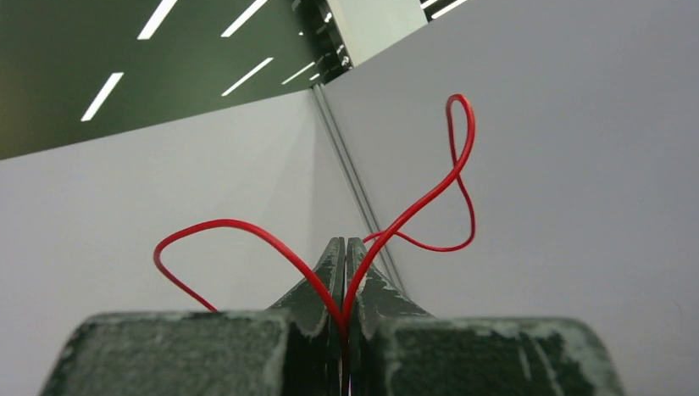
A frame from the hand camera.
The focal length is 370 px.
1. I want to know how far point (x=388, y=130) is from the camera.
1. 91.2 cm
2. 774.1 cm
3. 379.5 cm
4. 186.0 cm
1
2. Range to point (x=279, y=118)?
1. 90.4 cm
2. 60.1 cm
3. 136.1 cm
1
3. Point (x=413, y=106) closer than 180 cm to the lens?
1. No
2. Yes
2
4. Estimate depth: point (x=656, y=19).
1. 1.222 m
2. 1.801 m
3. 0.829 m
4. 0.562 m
4
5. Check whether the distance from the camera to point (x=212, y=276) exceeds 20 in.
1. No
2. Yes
2
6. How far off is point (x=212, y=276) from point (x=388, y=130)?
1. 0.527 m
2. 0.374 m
1
